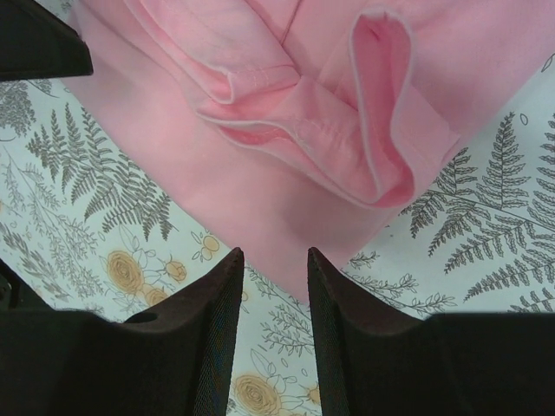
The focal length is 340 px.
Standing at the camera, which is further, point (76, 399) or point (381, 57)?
point (381, 57)

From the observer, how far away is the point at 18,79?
0.131 meters

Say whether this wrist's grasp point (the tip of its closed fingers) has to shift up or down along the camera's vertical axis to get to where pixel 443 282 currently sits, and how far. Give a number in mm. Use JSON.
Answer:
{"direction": "down", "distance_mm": 19}

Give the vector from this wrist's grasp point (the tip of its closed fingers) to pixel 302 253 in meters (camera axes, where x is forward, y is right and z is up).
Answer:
(0.041, 0.015, -0.004)

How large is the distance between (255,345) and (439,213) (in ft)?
0.520

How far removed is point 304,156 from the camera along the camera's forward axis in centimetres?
13.9

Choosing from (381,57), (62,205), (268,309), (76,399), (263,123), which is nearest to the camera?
(76,399)

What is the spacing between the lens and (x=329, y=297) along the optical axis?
0.089 metres

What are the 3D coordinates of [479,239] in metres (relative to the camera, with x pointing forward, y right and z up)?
(0.170, 0.101, -0.014)

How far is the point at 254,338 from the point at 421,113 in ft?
0.623

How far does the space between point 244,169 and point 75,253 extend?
8.39 inches

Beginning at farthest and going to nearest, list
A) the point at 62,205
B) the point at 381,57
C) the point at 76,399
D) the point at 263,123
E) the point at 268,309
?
the point at 62,205, the point at 268,309, the point at 263,123, the point at 381,57, the point at 76,399

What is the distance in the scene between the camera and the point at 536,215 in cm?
15.7

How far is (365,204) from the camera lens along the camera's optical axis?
13.5 cm

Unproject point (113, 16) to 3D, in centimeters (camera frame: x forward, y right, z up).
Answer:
(19.4, -9.5, 11.2)

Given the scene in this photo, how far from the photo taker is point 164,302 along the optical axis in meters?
0.088

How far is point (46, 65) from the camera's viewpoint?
0.436ft

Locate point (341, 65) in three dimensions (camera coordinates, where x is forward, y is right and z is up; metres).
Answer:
(0.168, 0.031, 0.072)

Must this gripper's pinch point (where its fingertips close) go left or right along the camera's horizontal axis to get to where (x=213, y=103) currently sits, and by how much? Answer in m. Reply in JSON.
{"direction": "left", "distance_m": 0.029}

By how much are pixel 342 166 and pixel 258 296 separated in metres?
0.132

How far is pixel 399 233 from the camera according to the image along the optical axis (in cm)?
18.5

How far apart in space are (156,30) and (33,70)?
67 mm

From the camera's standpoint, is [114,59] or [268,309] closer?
[114,59]

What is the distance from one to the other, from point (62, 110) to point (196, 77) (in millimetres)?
156

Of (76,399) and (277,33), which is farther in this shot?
(277,33)

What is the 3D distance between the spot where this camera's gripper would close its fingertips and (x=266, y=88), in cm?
7.6

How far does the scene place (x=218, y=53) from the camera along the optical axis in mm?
160
